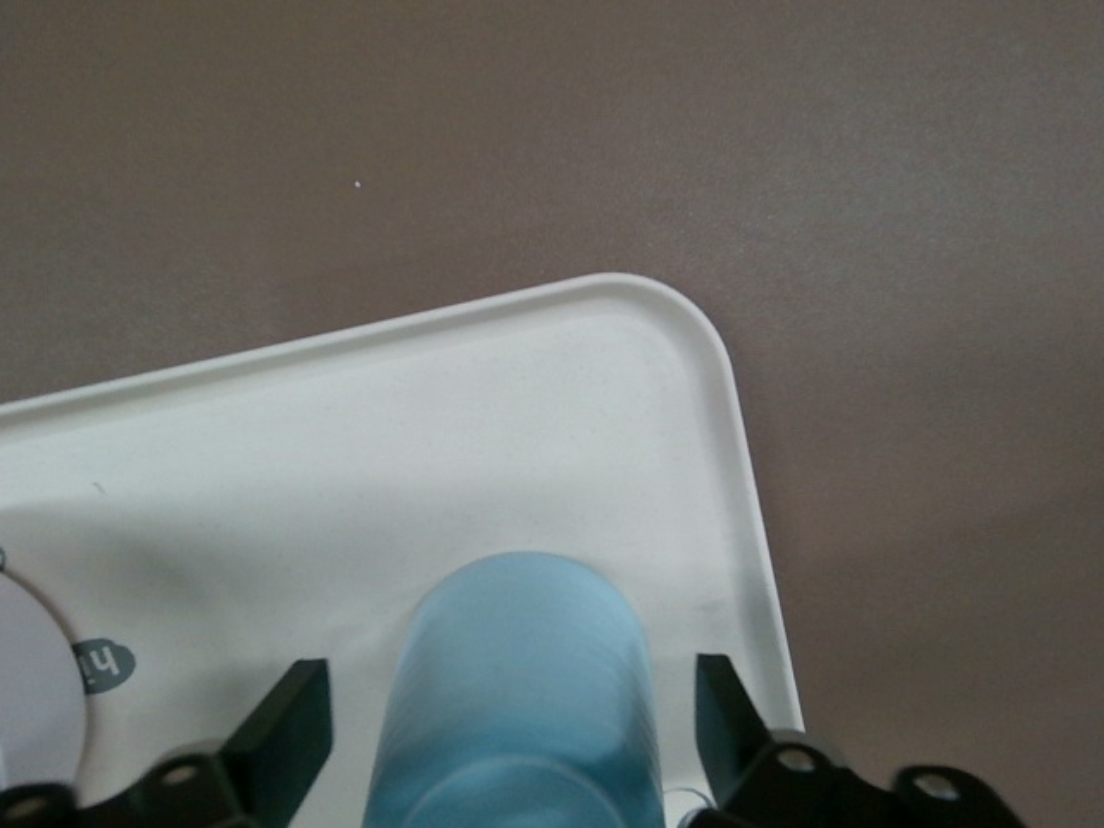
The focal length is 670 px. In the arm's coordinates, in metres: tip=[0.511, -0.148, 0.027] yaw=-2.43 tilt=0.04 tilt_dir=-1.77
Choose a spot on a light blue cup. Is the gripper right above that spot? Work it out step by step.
Light blue cup: pixel (520, 723)
Going straight down, the gripper lands at: (515, 674)
Offset right in the picture ~ 0.002 m
Offset up in the picture ~ 0.010 m (measured parallel to the ground, though from here the point appears below the landing spot)
Picture right, in the arm's axes = (cos(yaw), sin(yaw)) = (cos(-2.43), sin(-2.43)) = (-0.757, -0.653)
Picture up, in the arm's axes = (-sin(yaw), cos(yaw)) = (0.653, -0.757)
Move = offset right * picture right + offset up * picture up = 0.002 * (-0.757, -0.653) + 0.010 * (0.653, -0.757) = (0.005, -0.009) m
Target = tip + move = (0.511, -0.148) + (0.005, -0.009) = (0.516, -0.157) m
Length of the move = sqrt(0.005**2 + (-0.009)**2) = 0.010 m
Lined up (within 0.02 m)? 0.010 < 0.02, so yes
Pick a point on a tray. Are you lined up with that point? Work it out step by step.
Tray: pixel (228, 518)
Going straight down, the gripper lands at: (515, 674)
Offset right in the picture ~ -0.084 m
Offset up in the picture ~ 0.034 m
Picture right, in the arm's axes = (cos(yaw), sin(yaw)) = (cos(-2.43), sin(-2.43)) = (-0.757, -0.653)
Picture up, in the arm's axes = (-sin(yaw), cos(yaw)) = (0.653, -0.757)
Move = offset right * picture right + offset up * picture up = -0.084 * (-0.757, -0.653) + 0.034 * (0.653, -0.757) = (0.086, 0.029) m
Target = tip + move = (0.511, -0.148) + (0.086, 0.029) = (0.597, -0.119) m
Length of the move = sqrt(0.086**2 + 0.029**2) = 0.091 m
Lined up (within 0.02 m)? 0.091 >= 0.02, so no
